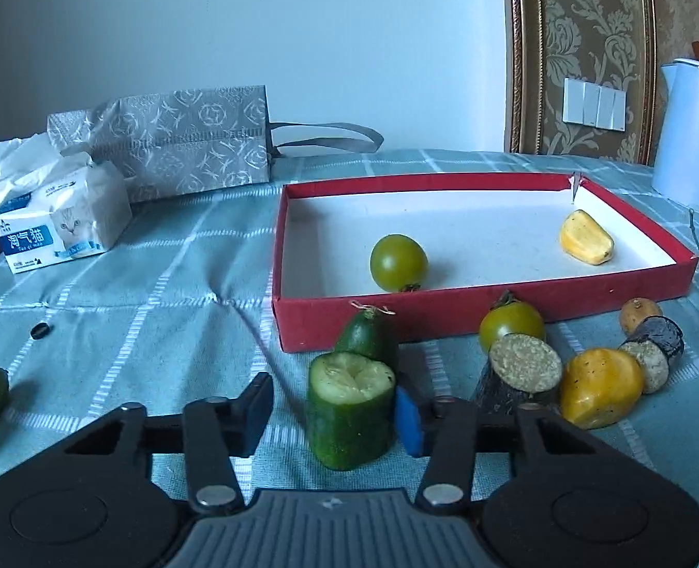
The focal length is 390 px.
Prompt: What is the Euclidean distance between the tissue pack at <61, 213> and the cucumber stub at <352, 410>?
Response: About 0.322 m apart.

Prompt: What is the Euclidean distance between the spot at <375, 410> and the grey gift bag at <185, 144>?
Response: About 0.398 m apart.

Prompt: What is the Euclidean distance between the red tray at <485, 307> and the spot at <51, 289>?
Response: About 0.333 m apart.

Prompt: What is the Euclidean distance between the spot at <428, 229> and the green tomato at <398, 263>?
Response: About 0.107 m apart.

